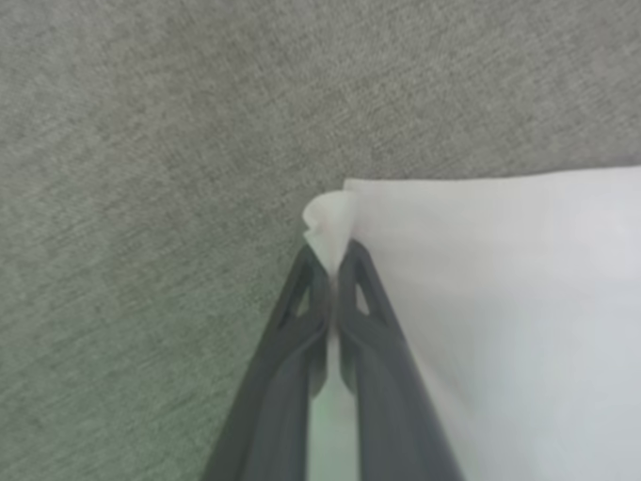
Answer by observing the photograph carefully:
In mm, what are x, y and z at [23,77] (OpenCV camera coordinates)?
(-64, -35, 101)

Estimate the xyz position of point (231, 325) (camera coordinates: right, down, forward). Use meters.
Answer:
(-0.019, 0.018, 0.103)

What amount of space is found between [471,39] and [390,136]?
0.095 ft

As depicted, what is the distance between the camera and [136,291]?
103 mm

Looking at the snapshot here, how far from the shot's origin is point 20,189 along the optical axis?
4.01 inches

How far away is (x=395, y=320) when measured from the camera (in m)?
0.082

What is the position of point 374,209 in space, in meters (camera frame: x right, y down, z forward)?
(0.012, -0.007, 0.102)

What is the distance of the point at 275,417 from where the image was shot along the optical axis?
2.57 inches

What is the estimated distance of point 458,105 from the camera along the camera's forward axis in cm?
10.1

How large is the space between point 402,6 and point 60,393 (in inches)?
4.49

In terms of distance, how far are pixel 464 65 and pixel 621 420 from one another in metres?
0.091

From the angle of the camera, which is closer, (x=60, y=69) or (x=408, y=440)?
(x=408, y=440)

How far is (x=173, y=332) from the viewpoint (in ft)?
0.340

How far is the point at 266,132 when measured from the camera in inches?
3.98

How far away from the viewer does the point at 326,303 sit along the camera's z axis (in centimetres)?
8.6

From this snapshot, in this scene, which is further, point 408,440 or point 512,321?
point 512,321

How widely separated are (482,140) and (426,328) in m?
0.045

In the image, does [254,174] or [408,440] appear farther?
[254,174]

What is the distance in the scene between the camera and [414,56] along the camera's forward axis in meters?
0.100

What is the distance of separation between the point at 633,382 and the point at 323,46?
10.7 centimetres

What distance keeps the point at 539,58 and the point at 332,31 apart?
0.048 metres
